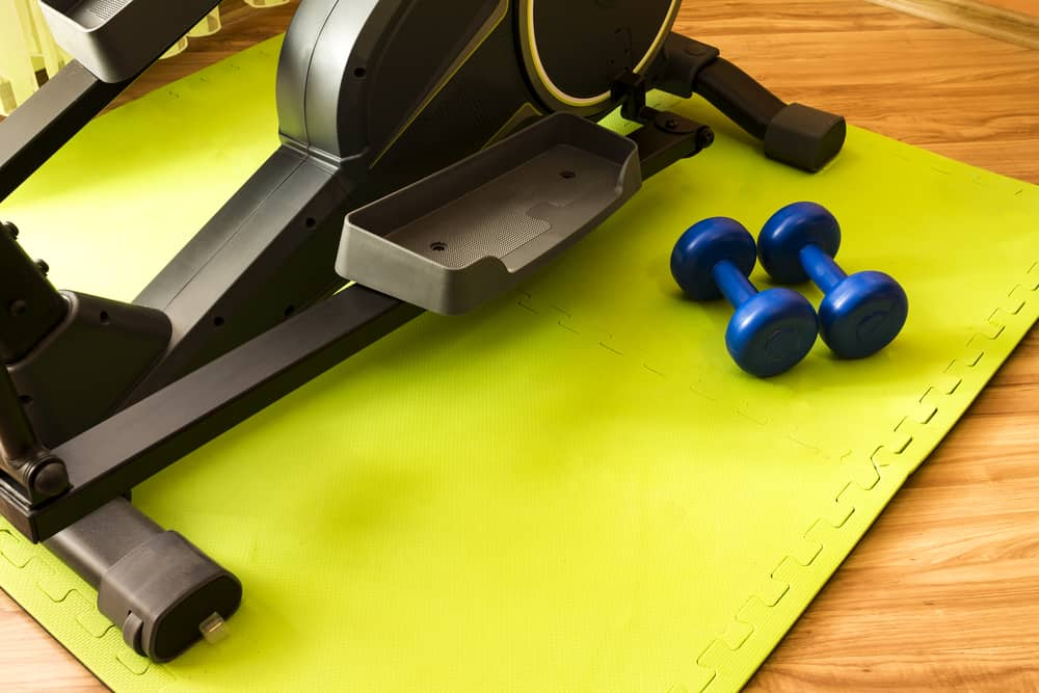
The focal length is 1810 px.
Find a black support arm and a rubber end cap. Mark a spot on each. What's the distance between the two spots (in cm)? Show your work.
Black support arm: at (751, 105), depth ~ 213.6 cm
Rubber end cap: at (804, 137), depth ~ 209.3 cm
Gap across the image ~ 7.0 cm
Depth gap = 213.6 - 209.3 = 4.3 cm
Straight-line distance = sqrt(gap across the image**2 + depth gap**2) = sqrt(7.0**2 + 4.3**2) = 8.2 cm
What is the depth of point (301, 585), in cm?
159.8
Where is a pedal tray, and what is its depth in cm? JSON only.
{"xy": [491, 215], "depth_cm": 183.2}
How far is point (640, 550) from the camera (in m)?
1.625
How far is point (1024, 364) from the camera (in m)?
1.840
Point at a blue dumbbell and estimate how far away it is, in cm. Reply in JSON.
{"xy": [847, 296], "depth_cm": 176.6}
